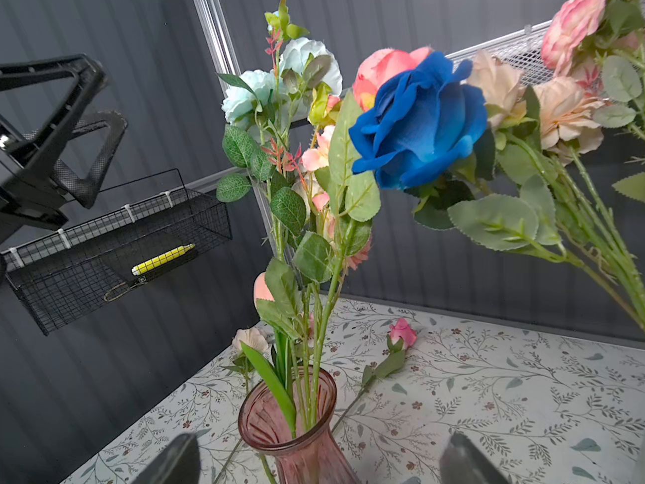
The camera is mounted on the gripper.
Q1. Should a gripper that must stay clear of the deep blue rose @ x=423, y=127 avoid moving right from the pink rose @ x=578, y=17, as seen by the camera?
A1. no

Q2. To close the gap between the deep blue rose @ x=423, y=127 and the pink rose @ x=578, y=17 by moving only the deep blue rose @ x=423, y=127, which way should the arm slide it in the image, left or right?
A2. right

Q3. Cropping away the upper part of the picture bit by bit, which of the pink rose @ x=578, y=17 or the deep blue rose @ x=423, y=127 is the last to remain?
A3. the deep blue rose

